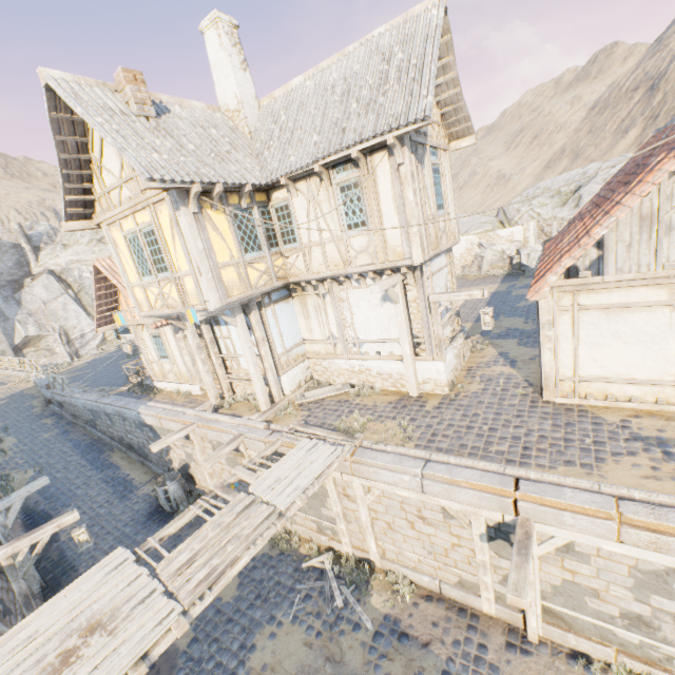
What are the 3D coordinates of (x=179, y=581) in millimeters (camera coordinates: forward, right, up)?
(5652, -2641, -4089)

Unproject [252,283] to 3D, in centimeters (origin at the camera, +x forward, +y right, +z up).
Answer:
(995, -250, 160)

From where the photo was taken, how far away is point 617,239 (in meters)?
6.76

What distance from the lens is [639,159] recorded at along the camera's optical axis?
851cm

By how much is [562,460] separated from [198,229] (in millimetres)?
9685

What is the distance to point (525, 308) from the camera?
628 inches

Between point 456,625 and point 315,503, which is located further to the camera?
point 315,503

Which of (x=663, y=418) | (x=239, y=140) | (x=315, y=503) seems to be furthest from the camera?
(x=239, y=140)

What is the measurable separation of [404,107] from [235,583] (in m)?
12.8

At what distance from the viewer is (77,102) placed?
7586mm

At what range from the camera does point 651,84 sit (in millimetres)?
51281

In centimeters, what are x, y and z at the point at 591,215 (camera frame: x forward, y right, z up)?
(851, 639, 307)

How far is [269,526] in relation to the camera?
21.2 feet

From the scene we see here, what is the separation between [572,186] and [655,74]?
51211 mm

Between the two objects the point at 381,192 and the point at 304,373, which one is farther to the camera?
the point at 304,373

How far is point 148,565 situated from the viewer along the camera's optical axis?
10.6 m

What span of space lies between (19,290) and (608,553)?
5480cm

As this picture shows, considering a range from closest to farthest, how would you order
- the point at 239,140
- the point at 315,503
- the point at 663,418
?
the point at 663,418
the point at 315,503
the point at 239,140

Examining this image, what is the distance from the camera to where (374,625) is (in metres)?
7.60

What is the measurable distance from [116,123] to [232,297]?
472 centimetres

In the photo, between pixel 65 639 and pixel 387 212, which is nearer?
pixel 65 639

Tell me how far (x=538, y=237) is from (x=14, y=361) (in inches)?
1668

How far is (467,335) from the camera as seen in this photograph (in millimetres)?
12133
